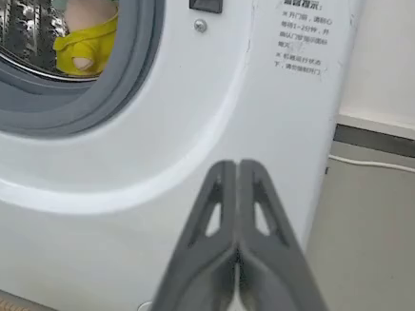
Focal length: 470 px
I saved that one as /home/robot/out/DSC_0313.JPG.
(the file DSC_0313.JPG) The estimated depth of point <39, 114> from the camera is 0.43 metres.
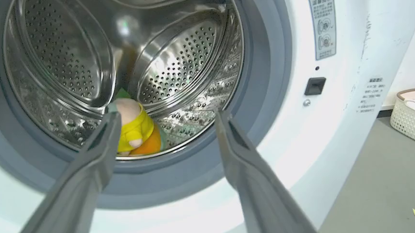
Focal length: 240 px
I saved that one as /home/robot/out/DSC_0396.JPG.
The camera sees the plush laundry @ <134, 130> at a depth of 0.44 metres.
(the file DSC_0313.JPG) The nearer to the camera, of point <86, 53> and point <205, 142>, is point <205, 142>.
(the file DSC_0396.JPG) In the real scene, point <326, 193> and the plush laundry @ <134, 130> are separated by 0.34 metres, point to point.
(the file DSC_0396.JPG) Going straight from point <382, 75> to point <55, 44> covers 0.62 metres.
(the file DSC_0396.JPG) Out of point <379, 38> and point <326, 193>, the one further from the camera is point <326, 193>.
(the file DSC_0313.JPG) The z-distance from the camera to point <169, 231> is 0.43 metres.
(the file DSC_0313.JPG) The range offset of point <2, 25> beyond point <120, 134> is 0.13 metres.
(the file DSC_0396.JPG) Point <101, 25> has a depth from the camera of 0.53 metres.
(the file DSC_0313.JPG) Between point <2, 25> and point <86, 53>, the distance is 0.10 metres.
